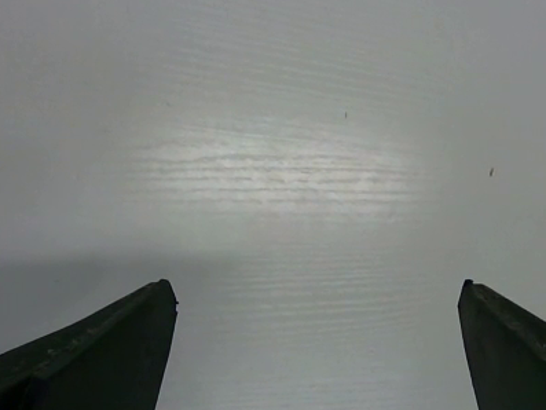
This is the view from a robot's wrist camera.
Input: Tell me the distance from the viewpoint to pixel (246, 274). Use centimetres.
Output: 26.6 cm
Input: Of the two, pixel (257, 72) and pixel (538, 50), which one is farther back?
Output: Pixel (538, 50)
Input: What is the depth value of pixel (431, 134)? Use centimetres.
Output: 29.5 cm
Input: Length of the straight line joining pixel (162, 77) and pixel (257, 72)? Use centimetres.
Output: 4.4 cm
